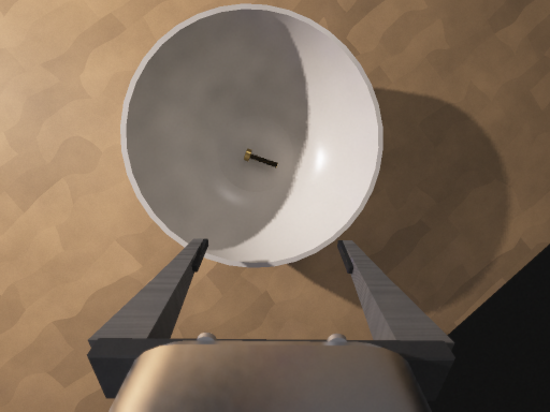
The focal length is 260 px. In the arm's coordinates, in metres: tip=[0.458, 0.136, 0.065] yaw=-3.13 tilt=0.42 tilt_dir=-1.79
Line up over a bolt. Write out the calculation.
Bolt: at (258, 158)
Where the gripper would land: (266, 230)
Offset right in the image ≈ -0.005 m
Offset up in the image ≈ 0.055 m
Image right, in the arm's axes = (cos(yaw), sin(yaw)) = (cos(-3.13), sin(-3.13)) = (-1.000, -0.012)
Image up, in the arm's axes = (-sin(yaw), cos(yaw)) = (0.012, -1.000)
Move = offset right × image right + offset up × image up = -0.005 × (-1.000, -0.012) + 0.055 × (0.012, -1.000) = (0.006, -0.055) m
Goal = tip + move = (0.458, 0.136) + (0.006, -0.055) = (0.464, 0.081) m
Distance to move = √(0.006² + (-0.055)²) = 0.055 m
Already lined up (within 0.02 m)? 0.055 ≥ 0.02, so no
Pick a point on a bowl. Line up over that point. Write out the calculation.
Bowl: at (264, 109)
Where the gripper would land: (266, 230)
Offset right in the image ≈ -0.001 m
Offset up in the image ≈ 0.094 m
Image right, in the arm's axes = (cos(yaw), sin(yaw)) = (cos(-3.13), sin(-3.13)) = (-1.000, -0.012)
Image up, in the arm's axes = (-sin(yaw), cos(yaw)) = (0.012, -1.000)
Move = offset right × image right + offset up × image up = -0.001 × (-1.000, -0.012) + 0.094 × (0.012, -1.000) = (0.002, -0.094) m
Goal = tip + move = (0.458, 0.136) + (0.002, -0.094) = (0.460, 0.042) m
Distance to move = √(0.002² + (-0.094)²) = 0.094 m
Already lined up (within 0.02 m)? 0.094 ≥ 0.02, so no
